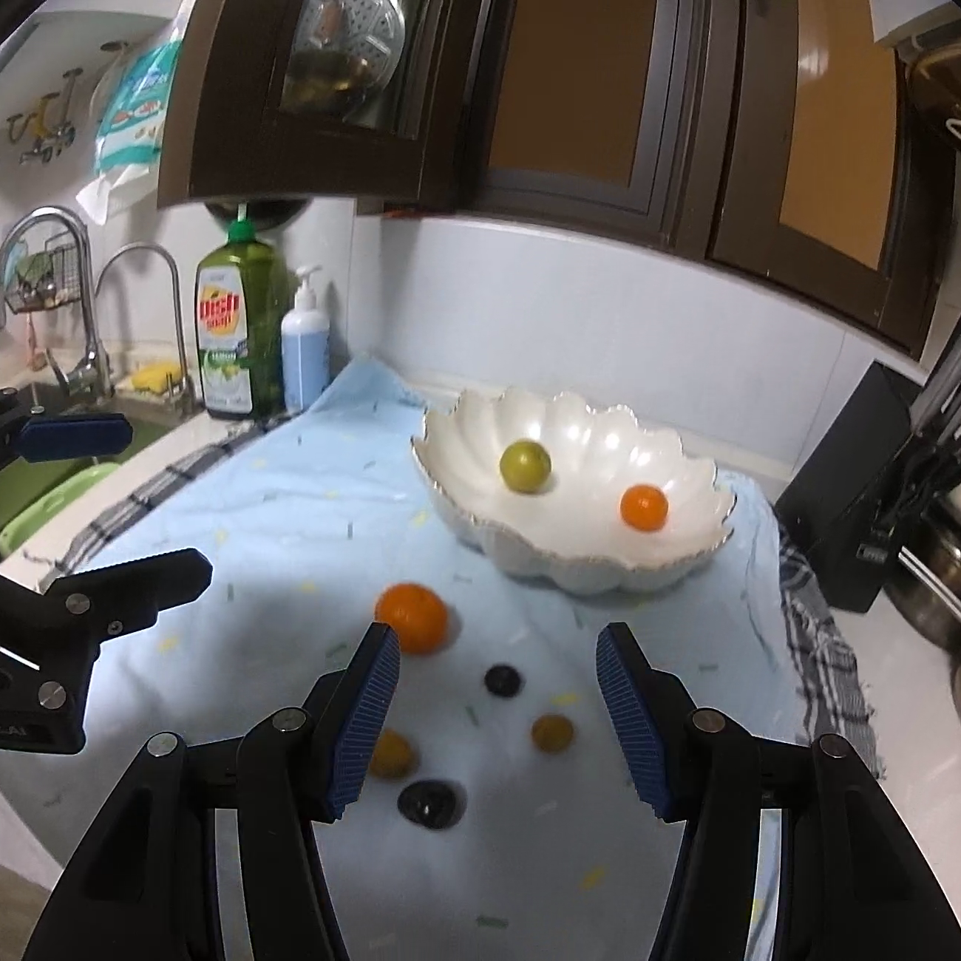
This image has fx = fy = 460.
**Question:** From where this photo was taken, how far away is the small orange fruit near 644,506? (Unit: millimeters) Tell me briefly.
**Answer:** Depth: 394 mm.

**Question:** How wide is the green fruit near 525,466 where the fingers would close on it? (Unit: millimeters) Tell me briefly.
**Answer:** 48 mm, roughly.

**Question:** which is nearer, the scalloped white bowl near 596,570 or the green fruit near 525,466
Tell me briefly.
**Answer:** The scalloped white bowl is nearer.

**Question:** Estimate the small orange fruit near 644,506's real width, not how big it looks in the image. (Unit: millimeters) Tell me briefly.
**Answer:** About 45 mm across.

